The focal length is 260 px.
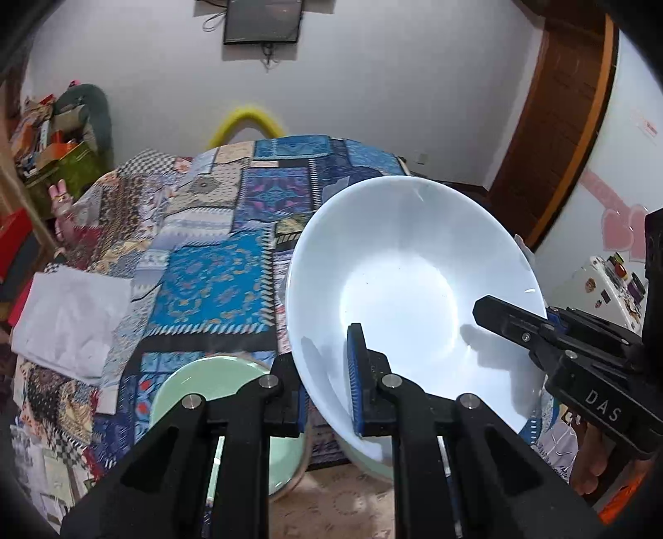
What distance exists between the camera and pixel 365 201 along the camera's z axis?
0.423 feet

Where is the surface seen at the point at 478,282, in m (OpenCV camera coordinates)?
(0.096, 0.010, 0.147)

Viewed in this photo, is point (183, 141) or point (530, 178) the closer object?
point (183, 141)

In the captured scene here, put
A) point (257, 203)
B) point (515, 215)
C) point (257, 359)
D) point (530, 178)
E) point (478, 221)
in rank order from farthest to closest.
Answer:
point (515, 215) → point (530, 178) → point (257, 203) → point (257, 359) → point (478, 221)

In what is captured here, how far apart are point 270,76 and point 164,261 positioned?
1.229 m

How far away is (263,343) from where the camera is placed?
303 mm

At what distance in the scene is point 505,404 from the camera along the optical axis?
0.332 ft

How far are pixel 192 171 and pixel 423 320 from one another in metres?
0.833

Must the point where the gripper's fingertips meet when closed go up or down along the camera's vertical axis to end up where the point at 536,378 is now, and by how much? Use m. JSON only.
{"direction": "down", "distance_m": 0.027}

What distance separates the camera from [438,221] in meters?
0.146

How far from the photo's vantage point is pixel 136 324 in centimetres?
34.0

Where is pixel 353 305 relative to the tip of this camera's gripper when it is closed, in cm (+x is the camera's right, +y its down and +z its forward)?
(1.2, -1.4, 0.8)

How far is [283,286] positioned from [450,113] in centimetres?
189.0

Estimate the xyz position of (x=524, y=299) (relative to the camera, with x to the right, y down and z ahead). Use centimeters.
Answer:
(11.7, 1.9, 12.2)

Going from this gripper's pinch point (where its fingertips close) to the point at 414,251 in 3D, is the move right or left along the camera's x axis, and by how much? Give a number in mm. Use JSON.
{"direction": "right", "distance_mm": 52}

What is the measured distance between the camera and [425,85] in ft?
4.286

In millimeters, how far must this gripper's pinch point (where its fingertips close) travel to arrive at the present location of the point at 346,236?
52

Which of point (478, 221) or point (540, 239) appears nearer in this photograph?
point (478, 221)

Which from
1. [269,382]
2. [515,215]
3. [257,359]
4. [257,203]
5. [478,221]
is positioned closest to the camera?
[269,382]

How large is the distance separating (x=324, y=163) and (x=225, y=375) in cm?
66.9

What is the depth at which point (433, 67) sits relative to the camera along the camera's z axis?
1202 mm

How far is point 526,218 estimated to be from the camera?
1.644 metres

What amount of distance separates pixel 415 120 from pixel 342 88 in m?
0.593

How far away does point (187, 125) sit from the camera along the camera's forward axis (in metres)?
1.150

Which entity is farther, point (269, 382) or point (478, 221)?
point (478, 221)

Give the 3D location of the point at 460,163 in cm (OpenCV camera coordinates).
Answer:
(112.0, -90.7, 189.0)

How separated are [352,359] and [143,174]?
95.5 centimetres
